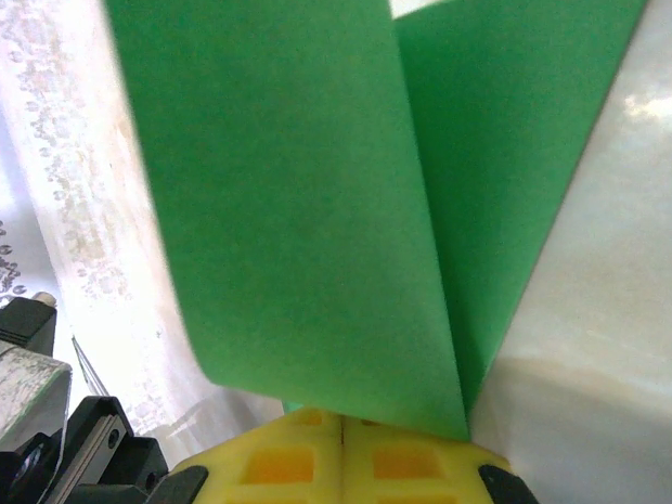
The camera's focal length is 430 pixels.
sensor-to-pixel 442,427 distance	2.7 inches
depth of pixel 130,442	5.7 inches
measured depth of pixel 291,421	3.1 inches
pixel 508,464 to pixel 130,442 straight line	5.2 inches
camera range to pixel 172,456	11.0 inches
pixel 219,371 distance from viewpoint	2.5 inches
